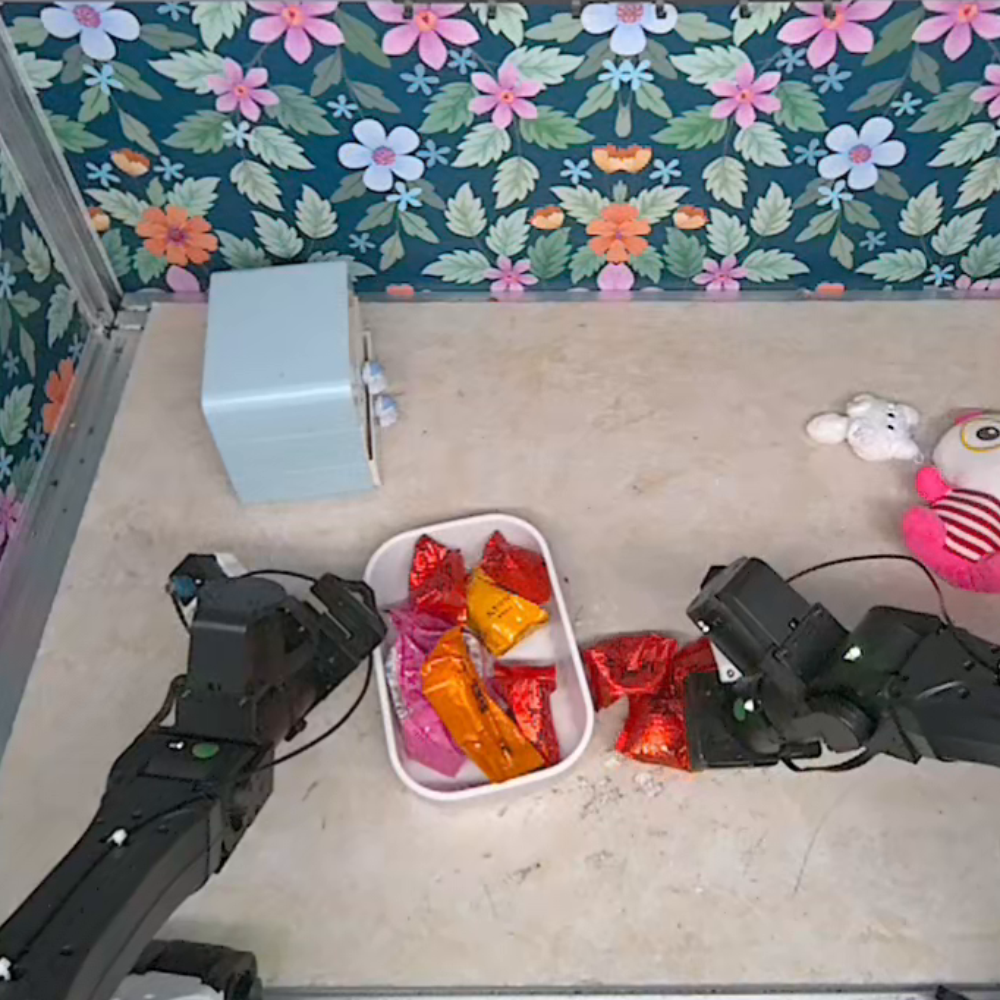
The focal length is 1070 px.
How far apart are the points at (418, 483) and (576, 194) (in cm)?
35.3
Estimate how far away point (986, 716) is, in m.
0.564
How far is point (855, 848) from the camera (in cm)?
85.3
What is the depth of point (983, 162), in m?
1.129
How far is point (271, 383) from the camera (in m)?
0.939
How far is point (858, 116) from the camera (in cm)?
108.7
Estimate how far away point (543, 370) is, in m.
1.168
